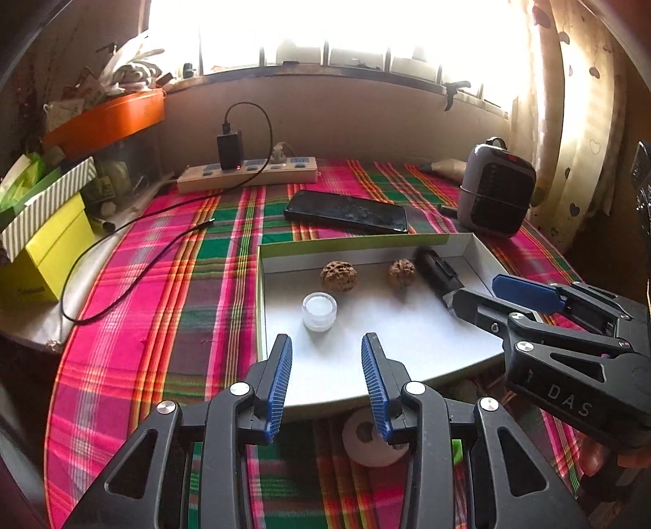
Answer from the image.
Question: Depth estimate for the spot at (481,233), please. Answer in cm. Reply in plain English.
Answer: Depth: 32.3 cm.

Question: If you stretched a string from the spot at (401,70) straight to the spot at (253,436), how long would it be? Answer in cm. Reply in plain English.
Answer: Around 66.3 cm, point to point.

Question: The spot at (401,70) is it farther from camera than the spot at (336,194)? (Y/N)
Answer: Y

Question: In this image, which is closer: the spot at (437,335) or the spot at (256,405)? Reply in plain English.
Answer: The spot at (256,405) is closest.

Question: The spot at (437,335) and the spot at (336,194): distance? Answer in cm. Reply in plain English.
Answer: Around 24.6 cm.

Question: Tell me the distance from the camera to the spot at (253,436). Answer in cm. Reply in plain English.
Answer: The depth is 6.5 cm.

